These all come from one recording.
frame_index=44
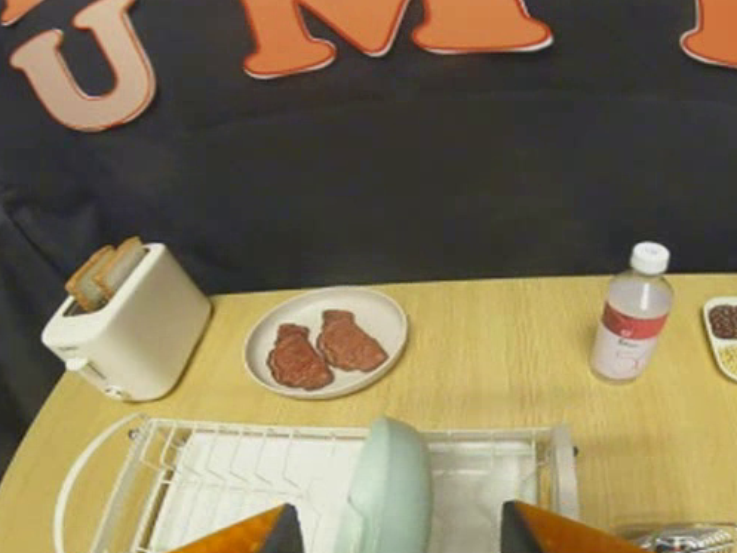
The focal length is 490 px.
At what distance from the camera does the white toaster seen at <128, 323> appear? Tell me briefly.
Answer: Maybe 50.8 cm.
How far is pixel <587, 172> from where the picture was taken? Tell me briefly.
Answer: Approximately 54.1 cm.
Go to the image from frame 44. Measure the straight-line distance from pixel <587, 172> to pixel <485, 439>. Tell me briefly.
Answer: About 38.2 cm, straight-line.
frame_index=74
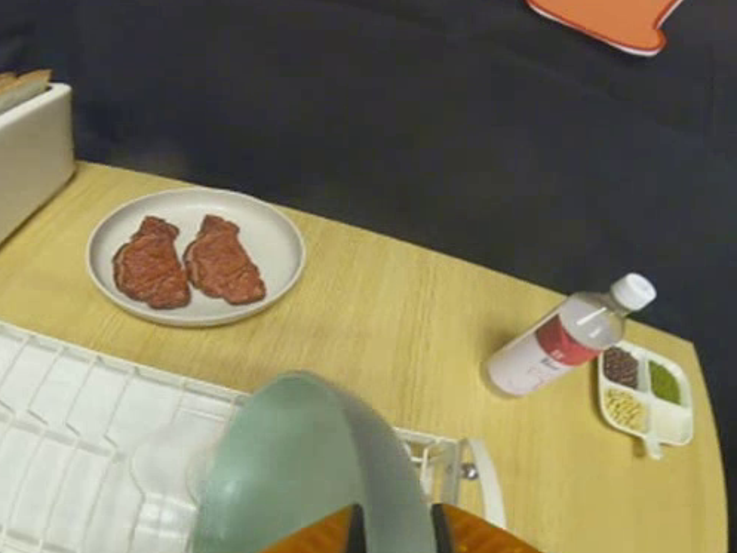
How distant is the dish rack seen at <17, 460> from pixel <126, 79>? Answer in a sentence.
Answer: It comes to 47.0 cm.
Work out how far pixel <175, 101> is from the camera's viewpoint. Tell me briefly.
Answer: 50.0 cm, roughly.
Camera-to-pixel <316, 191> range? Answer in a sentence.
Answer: The depth is 57.2 cm.
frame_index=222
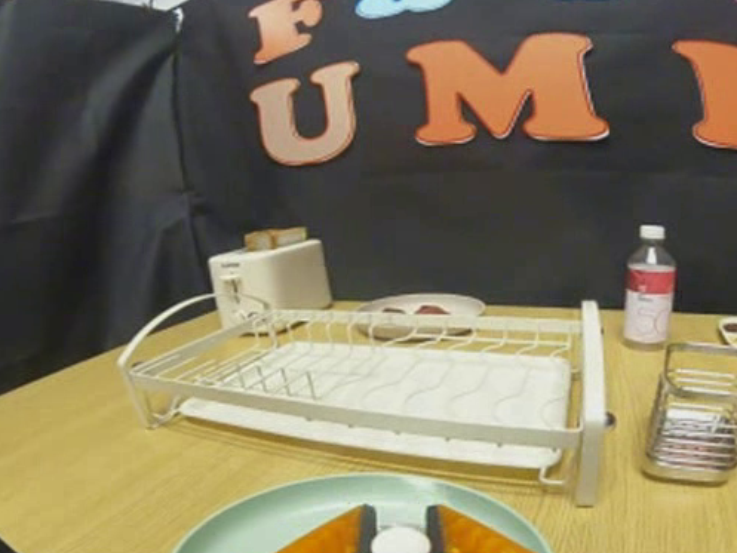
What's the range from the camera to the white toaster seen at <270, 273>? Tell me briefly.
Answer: Around 72.6 cm.
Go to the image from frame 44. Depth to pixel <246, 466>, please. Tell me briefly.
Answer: Estimated at 44.9 cm.
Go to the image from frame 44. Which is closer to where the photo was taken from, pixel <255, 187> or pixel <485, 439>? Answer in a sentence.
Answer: Pixel <485, 439> is closer.
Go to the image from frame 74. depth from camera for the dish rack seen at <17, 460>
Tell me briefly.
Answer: About 25.2 cm.
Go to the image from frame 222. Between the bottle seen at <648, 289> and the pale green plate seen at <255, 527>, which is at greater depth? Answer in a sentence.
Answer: That's the bottle.
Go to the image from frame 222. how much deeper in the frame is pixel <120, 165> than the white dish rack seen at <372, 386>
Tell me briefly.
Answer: by 53.7 cm
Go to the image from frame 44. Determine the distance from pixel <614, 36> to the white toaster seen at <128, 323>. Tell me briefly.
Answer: roughly 65.0 cm
